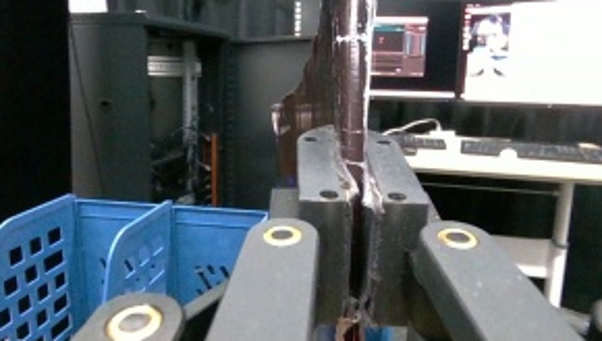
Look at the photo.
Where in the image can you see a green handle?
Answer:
green handle not visible
